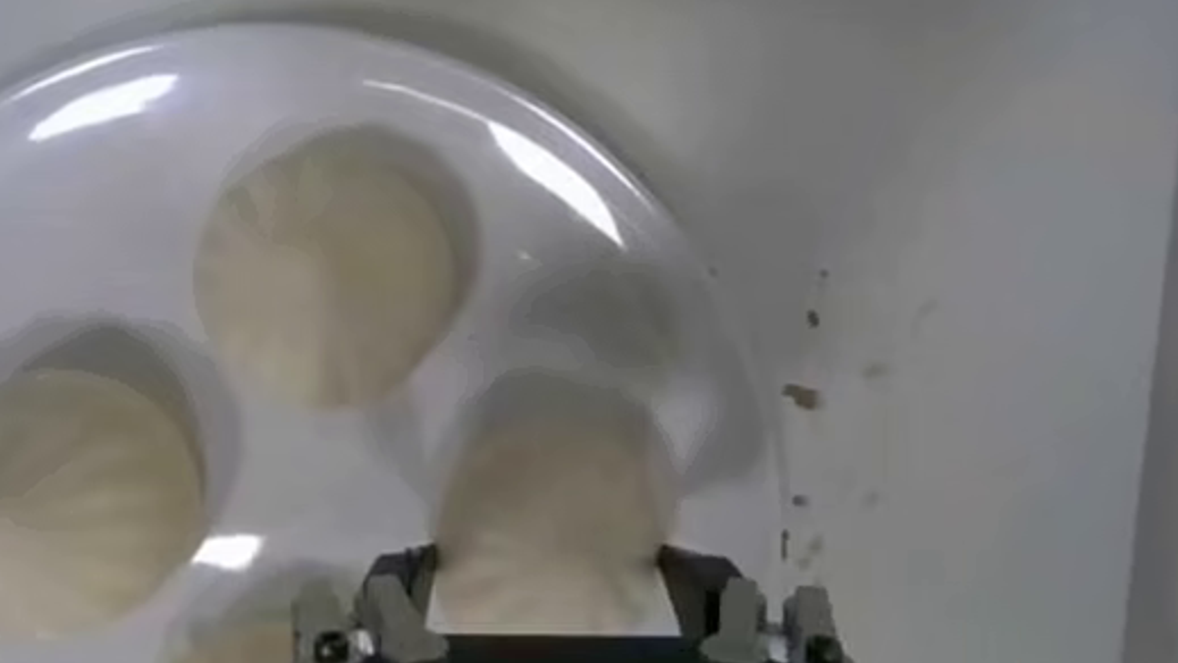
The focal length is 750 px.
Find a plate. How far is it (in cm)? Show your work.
Position in the image: (5, 262)
Edge pixels: (94, 56), (283, 598)
Size in pixels = √((283 − 94)² + (598 − 56)²) = 574 px
Real size ≈ 17.6 cm
Depth = focal length × real size ÷ size in pixels = 750 × 17.6 ÷ 574 = 23.0 cm
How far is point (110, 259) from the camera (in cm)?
23.3
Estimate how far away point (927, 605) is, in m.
0.281
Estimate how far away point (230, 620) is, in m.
0.244
